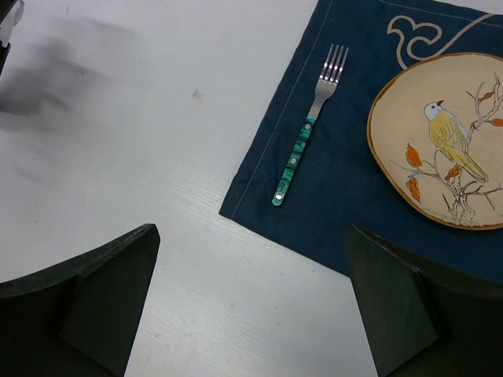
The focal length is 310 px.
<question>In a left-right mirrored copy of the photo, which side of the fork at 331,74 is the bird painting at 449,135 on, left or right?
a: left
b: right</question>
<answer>a: left</answer>
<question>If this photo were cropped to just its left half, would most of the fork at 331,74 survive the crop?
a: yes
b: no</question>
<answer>b: no</answer>
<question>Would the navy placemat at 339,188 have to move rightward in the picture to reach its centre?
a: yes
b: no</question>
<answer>b: no</answer>
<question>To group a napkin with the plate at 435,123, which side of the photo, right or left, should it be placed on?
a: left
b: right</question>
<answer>b: right</answer>
